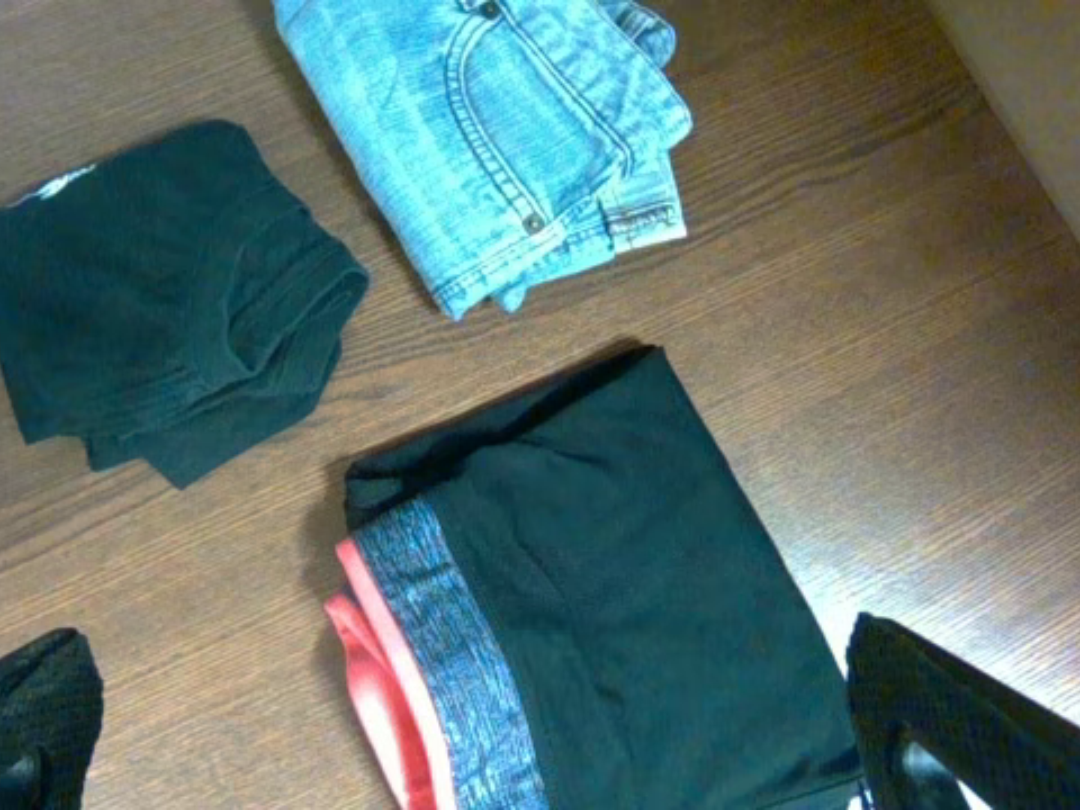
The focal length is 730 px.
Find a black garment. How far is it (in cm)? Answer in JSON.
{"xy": [167, 284], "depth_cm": 33.6}
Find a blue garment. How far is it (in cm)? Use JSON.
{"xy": [507, 111], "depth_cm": 35.0}
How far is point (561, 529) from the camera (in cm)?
33.4
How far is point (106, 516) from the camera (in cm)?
34.9
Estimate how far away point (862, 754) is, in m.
0.09
